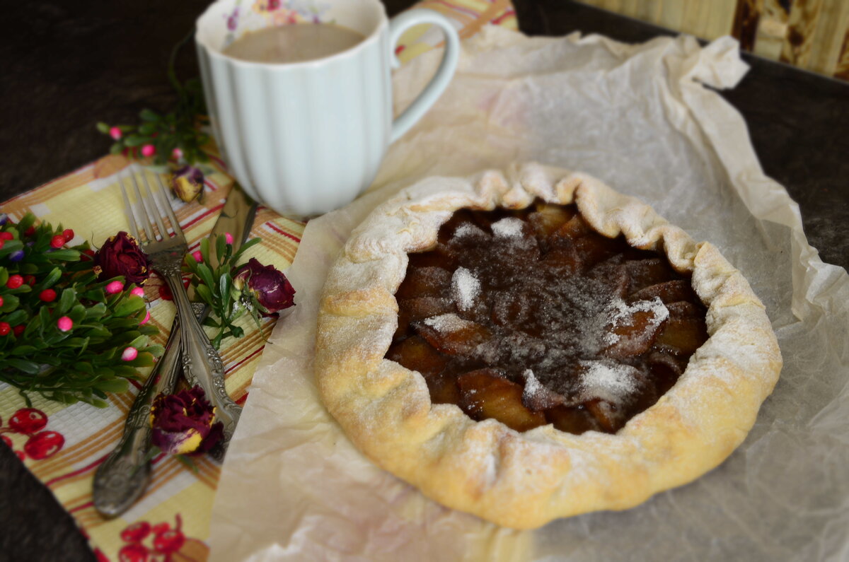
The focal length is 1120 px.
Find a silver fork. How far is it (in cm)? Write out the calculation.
Position in the image: (170, 271)
Edge pixels: (134, 174), (228, 442)
Apparent size = √((228 − 134)² + (442 − 174)²) = 284 px
Real size ≈ 13.1 cm
Distance = focal length × real size / apparent size = 1120 × 13.1 / 284 = 51.7 cm
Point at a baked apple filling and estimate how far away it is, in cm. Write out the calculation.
Position in the image: (543, 320)
Edge pixels: (398, 300), (704, 341)
Apparent size = √((704 − 398)² + (341 − 300)²) = 309 px
Real size ≈ 13.7 cm
Distance = focal length × real size / apparent size = 1120 × 13.7 / 309 = 49.7 cm
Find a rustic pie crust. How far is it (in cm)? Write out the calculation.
Position in the image: (535, 452)
Edge pixels: (318, 337), (763, 398)
Apparent size = √((763 − 318)² + (398 − 337)²) = 449 px
Real size ≈ 18.7 cm
Distance = focal length × real size / apparent size = 1120 × 18.7 / 449 = 46.6 cm
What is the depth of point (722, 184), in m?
0.602
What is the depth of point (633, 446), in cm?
44.5
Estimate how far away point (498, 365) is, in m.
0.480
